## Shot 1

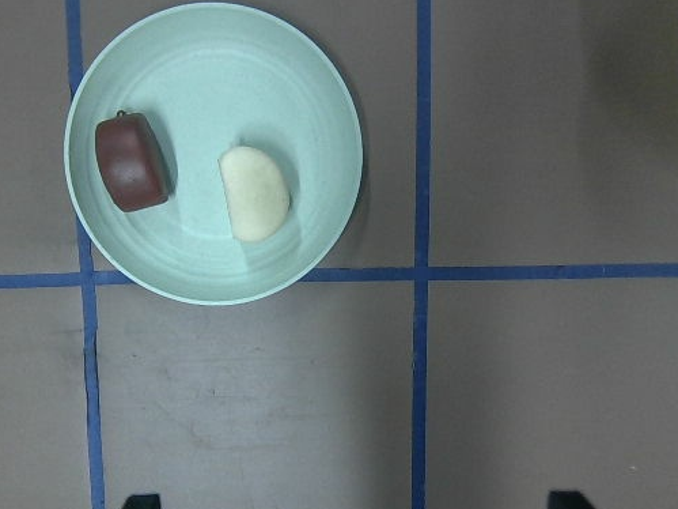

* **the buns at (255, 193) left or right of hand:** left
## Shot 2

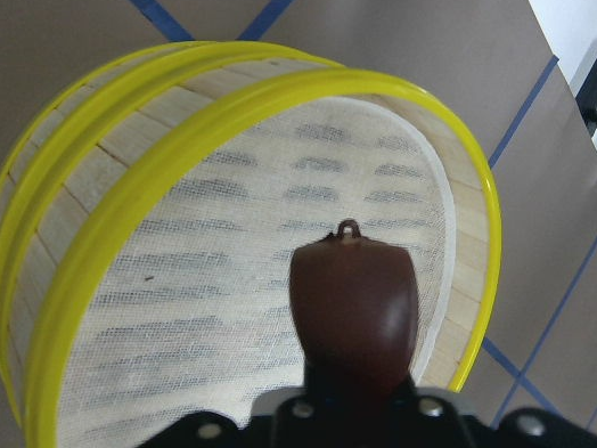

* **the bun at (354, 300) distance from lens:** 0.14 m
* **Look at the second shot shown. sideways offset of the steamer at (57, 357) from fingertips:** left: 0.09 m
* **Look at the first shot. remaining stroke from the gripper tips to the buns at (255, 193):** 0.26 m
